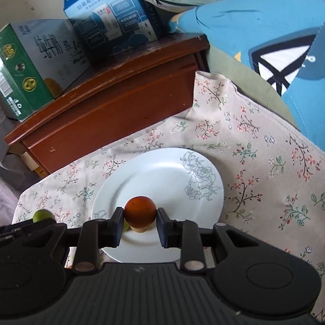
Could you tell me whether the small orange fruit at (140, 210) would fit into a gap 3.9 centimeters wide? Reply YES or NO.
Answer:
YES
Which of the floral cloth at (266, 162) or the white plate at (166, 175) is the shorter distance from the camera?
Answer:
The floral cloth is the nearer one.
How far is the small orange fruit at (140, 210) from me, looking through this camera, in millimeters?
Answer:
About 140 millimeters from the camera.
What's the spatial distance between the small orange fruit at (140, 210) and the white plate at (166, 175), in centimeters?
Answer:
The distance is about 17.0 centimeters.
